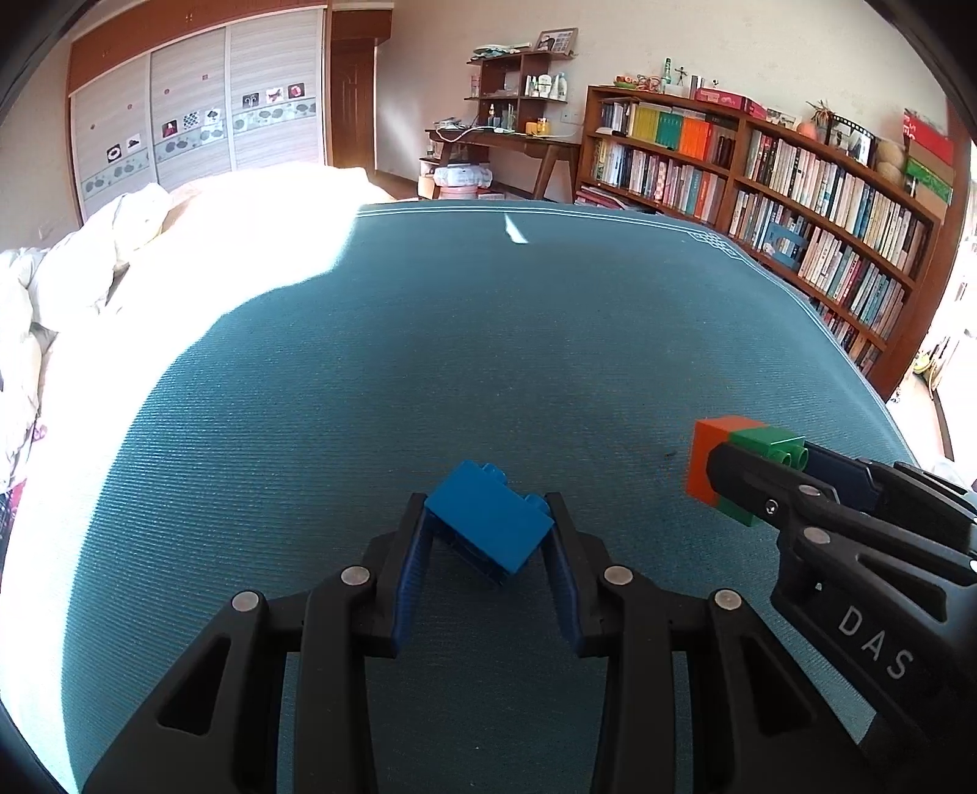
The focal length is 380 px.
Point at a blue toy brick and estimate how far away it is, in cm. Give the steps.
Pixel: (500, 528)
Endpoints: (444, 480), (532, 551)
Apparent size = √((532 − 444)² + (551 − 480)²) = 113 px
Actual size ≈ 3.0 cm
Distance from the camera = focal length × actual size / apparent size = 380 × 3.0 / 113 = 10.1 cm
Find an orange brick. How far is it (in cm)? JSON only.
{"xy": [710, 433], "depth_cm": 11.8}
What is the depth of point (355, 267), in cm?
27.1
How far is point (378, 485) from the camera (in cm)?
14.2
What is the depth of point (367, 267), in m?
0.271
